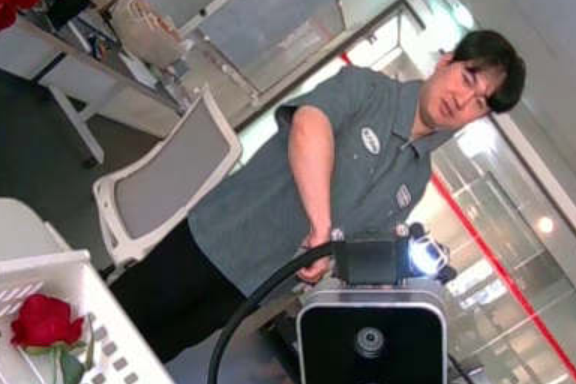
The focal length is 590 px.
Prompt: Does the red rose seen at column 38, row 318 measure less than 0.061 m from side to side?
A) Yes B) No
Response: B

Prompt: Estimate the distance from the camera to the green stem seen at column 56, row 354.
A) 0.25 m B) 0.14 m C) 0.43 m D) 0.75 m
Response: D

